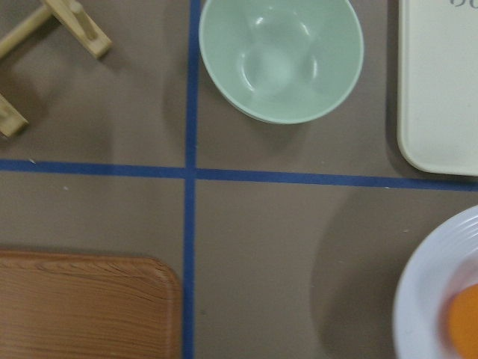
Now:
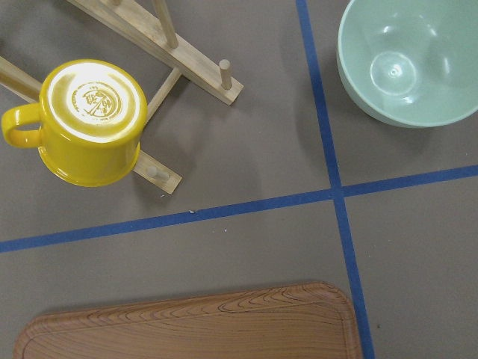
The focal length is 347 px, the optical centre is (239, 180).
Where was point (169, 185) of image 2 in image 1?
[6, 125]
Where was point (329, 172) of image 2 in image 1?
[187, 151]
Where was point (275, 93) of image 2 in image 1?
[149, 59]
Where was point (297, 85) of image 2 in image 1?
[174, 56]
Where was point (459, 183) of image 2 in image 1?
[309, 188]
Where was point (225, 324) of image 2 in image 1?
[38, 282]
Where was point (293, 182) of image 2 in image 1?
[148, 154]
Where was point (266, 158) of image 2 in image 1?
[125, 123]
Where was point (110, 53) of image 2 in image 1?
out of view
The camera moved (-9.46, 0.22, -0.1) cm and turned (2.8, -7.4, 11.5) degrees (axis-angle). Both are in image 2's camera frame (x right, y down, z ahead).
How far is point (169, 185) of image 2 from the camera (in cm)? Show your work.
Same point in image 1: (6, 125)
Lens distortion: small
Corrected for the turn = (6, 125) rotated by (-2.8, 7.4, -11.5) degrees = (63, 185)
Disparity in x = 63 - 169 = -106 px
Pixels from centre = 63 - 239 = -176 px
Depth = (focal length * move right - pixels from centre * move ahead) / disparity = (347 * (-9.46) - (-176) * (-0.1)) / (-106) = (-3282.62 - 17.6) / (-106) = -3300.22 / (-106) = 31.1 cm
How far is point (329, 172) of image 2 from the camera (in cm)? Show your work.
Same point in image 1: (187, 151)
Lens distortion: small
Corrected for the turn = (187, 151) rotated by (-2.8, 7.4, -11.5) degrees = (229, 175)
Disparity in x = 229 - 329 = -100 px
Pixels from centre = 229 - 239 = -10 px
Depth = (focal length * move right - pixels from centre * move ahead) / disparity = (347 * (-9.46) - (-10) * (-0.1)) / (-100) = (-3282.62 - 1) / (-100) = -3283.62 / (-100) = 32.8 cm
